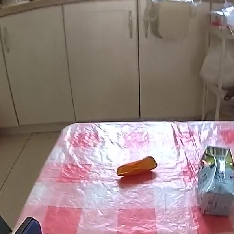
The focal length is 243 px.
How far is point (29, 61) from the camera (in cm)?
114.9
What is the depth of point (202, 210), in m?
0.342
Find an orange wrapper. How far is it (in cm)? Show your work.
Position in the image: (137, 166)
Opposite edges: (117, 175), (156, 161)
Span in pixels = sqrt((156 - 117)^2 + (175 - 161)^2) = 41 px
Physical span: about 7.2 cm
Depth = focal length * physical span / span in pixels = 243 * 7.2 / 41 = 42.7 cm
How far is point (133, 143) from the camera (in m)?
0.506
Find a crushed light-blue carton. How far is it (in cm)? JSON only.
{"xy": [216, 185], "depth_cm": 32.3}
